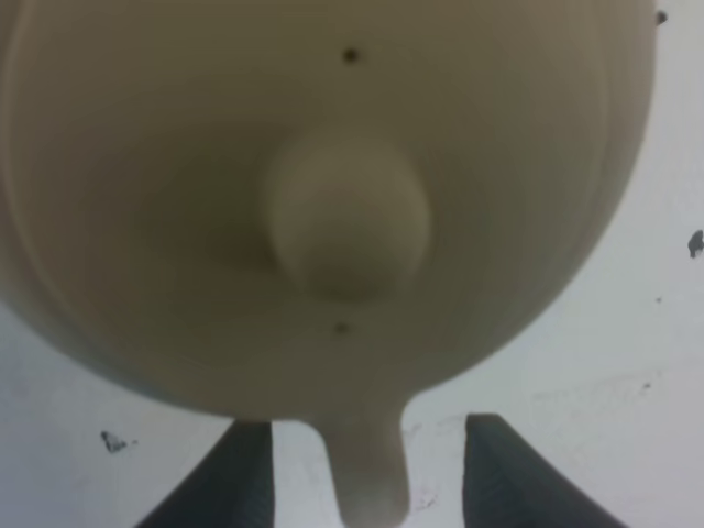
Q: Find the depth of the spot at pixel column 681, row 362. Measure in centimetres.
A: 18.2 cm.
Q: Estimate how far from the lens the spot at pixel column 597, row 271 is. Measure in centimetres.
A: 15.9 cm.
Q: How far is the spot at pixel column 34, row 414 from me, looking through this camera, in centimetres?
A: 15.0 cm.
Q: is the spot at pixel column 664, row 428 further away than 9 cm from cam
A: Yes.
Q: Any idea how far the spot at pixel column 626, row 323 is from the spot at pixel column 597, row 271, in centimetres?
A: 2.1 cm.
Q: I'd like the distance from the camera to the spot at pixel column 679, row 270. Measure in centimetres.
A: 16.4 cm.
